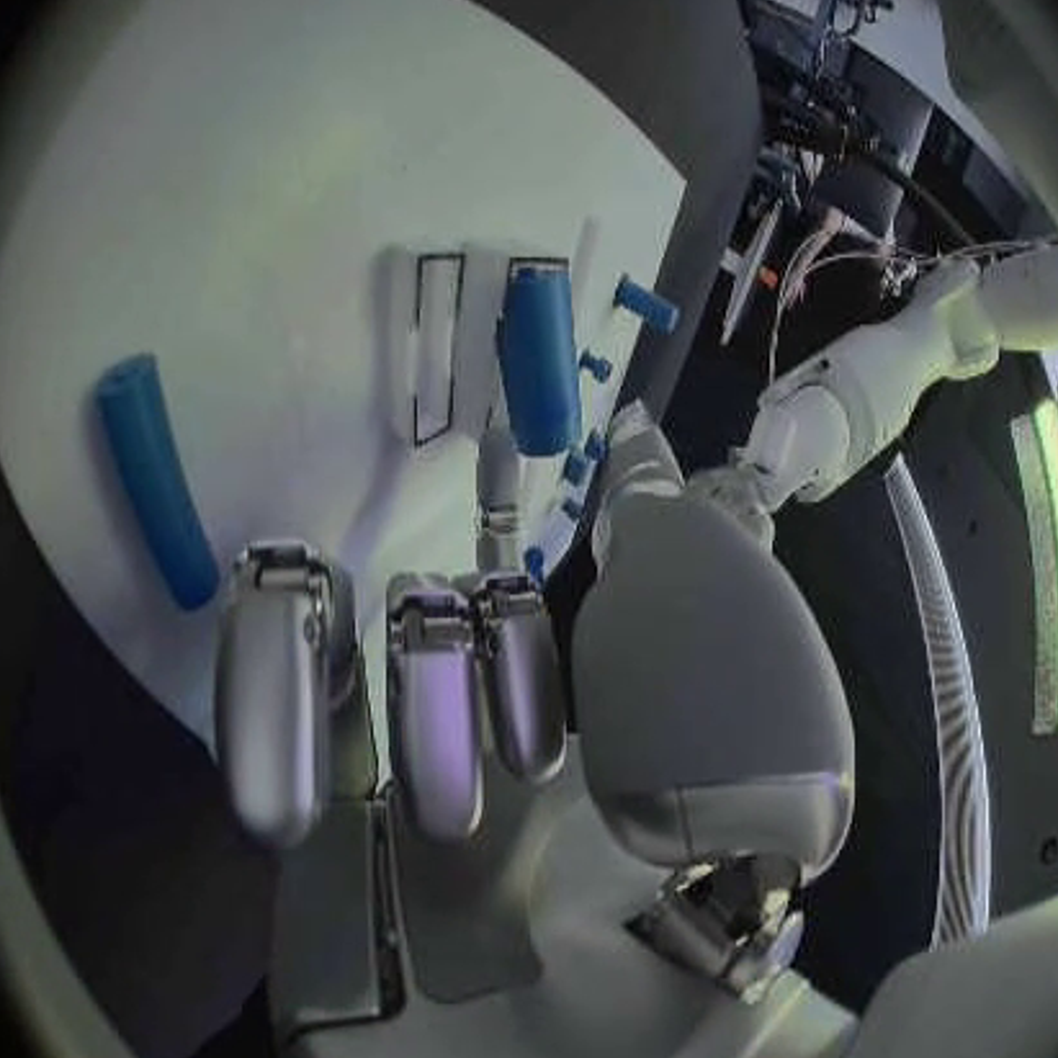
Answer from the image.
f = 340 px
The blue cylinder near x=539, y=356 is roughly 0.031 metres across.
